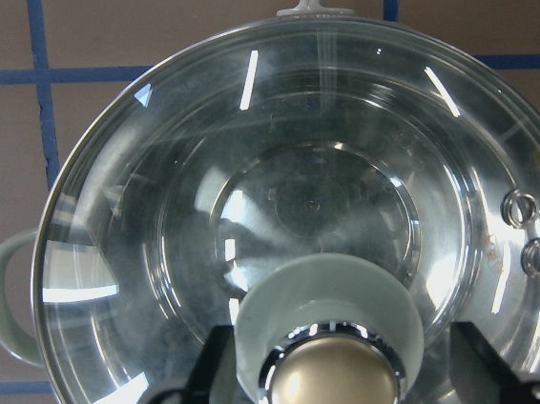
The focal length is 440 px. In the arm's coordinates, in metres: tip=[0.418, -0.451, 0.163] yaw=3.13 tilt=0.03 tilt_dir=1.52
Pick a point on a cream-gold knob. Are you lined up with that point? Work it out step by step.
Cream-gold knob: at (334, 370)
Spot straight below the gripper: (340, 339)
Gap right in the image ≈ -0.004 m
Gap up in the image ≈ 0.005 m (measured in the arm's xy plane; from this camera angle, the point appears below the landing spot)
Image right, in the arm's axes = (cos(yaw), sin(yaw)) = (cos(3.13), sin(3.13)) = (-1.000, 0.012)
Image up, in the arm's axes = (-sin(yaw), cos(yaw)) = (-0.012, -1.000)
Move = gap right · image right + gap up · image up = -0.004 · (-1.000, 0.012) + 0.005 · (-0.012, -1.000) = (0.004, -0.005) m
Goal = tip + move = (0.418, -0.451) + (0.004, -0.005) = (0.422, -0.456) m
Distance to move = √(0.004² + (-0.005)²) = 0.006 m
Lined up (within 0.02 m)? 0.006 < 0.02, so yes
